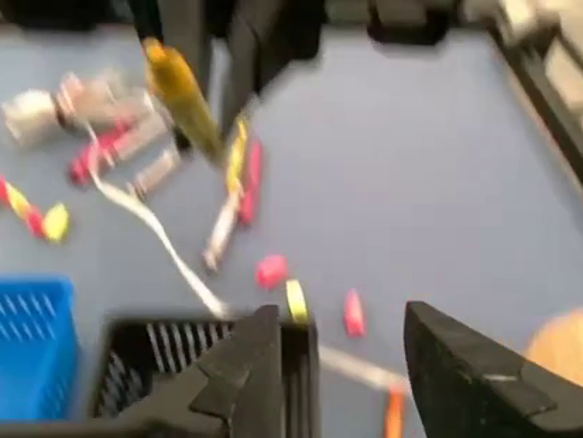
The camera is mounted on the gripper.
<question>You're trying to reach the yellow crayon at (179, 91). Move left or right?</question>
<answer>left</answer>
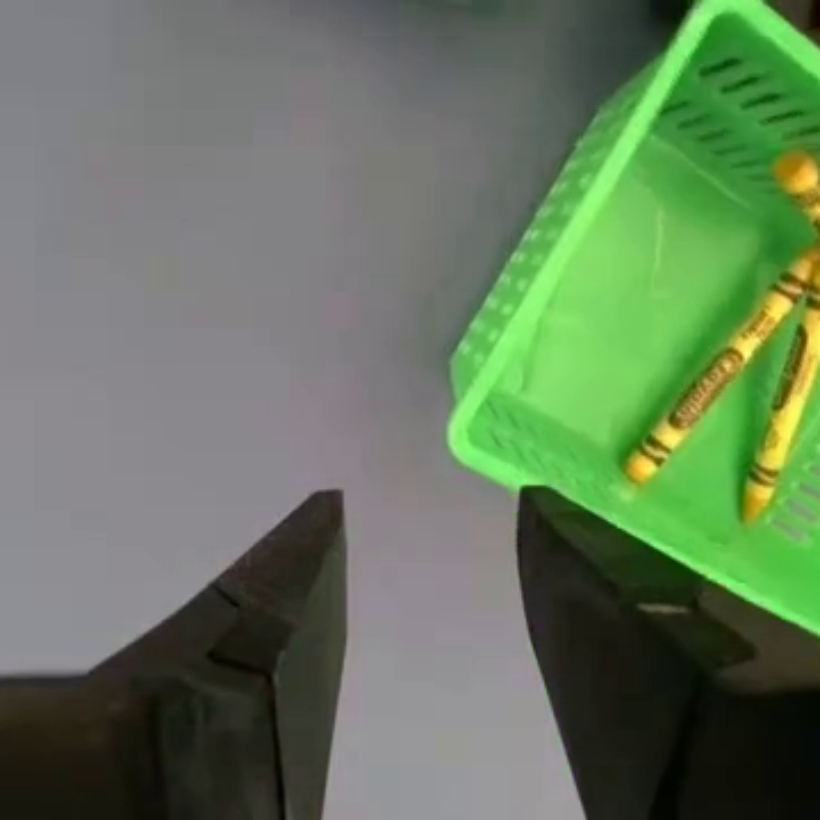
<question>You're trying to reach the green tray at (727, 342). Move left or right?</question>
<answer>right</answer>
